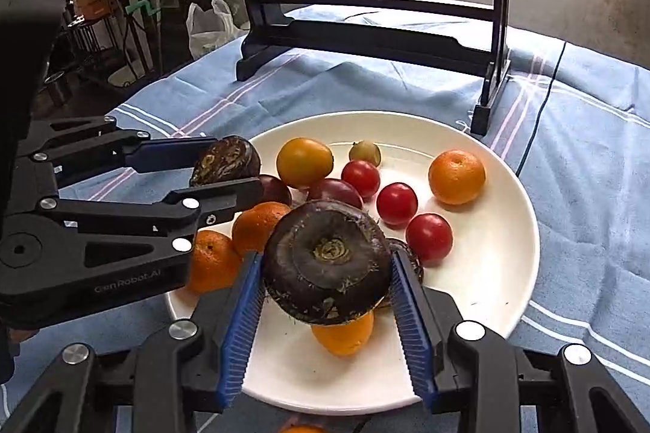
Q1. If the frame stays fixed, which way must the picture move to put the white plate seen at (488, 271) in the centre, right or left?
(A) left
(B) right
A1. (A)

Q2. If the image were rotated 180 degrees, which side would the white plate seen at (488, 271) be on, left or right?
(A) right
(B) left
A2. (B)

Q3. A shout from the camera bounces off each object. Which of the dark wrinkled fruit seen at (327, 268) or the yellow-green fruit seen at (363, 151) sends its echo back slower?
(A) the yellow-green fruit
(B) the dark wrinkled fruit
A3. (A)

